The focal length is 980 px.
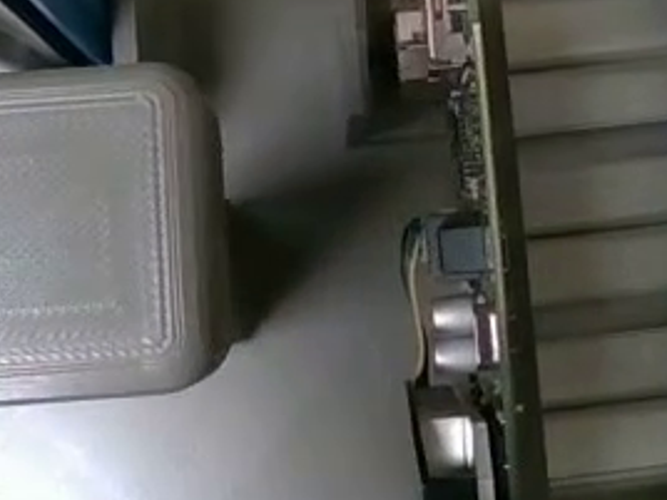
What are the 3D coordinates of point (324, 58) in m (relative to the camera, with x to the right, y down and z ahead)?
(-0.002, -0.045, 0.227)

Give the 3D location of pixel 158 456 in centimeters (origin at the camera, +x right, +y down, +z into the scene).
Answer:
(-3.8, 4.5, 22.1)

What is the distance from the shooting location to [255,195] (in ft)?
0.738

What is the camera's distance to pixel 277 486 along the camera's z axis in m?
0.221

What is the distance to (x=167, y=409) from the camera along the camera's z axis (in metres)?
0.222

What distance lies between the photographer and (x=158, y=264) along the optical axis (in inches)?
3.25

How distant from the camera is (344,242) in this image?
224mm

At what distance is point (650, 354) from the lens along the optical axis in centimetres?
22.6

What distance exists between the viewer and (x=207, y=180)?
87mm

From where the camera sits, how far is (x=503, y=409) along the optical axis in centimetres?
14.5

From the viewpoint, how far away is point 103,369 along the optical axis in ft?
0.273

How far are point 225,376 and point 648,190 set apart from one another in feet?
0.351

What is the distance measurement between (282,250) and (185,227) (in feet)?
0.461

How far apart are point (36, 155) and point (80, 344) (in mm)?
16

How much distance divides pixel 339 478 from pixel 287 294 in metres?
0.042

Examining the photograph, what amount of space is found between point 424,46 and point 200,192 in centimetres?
8.9

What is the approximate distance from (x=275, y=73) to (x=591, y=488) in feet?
0.392

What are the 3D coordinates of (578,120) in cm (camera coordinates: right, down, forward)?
(5.8, -3.1, 23.0)
